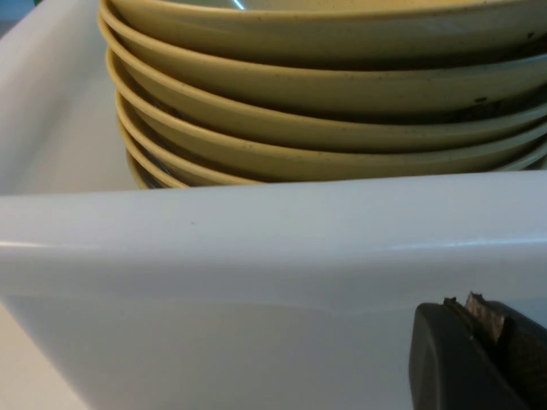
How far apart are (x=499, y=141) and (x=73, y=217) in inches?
5.11

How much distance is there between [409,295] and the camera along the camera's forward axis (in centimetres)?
10.6

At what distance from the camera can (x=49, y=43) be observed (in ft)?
0.829

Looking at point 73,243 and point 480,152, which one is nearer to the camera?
point 73,243

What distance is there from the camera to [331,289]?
0.104 meters

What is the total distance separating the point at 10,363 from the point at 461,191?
0.784 feet

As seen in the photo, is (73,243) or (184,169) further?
(184,169)

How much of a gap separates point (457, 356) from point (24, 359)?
236mm

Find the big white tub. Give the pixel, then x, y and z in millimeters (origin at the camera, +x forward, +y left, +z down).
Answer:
(261, 227), at (109, 2, 5)

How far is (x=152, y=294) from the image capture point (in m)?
0.108

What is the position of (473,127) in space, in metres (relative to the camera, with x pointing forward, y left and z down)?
(0.159, -0.061, -0.024)

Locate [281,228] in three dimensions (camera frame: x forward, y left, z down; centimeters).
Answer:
(10.8, -0.2, 0.5)

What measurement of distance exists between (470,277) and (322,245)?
0.031 m

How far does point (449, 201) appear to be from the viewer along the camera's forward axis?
113 millimetres

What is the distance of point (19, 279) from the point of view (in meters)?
0.110

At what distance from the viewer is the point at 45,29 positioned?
0.259 metres

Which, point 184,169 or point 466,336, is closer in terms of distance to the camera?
point 466,336

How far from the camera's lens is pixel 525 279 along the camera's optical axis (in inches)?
4.15
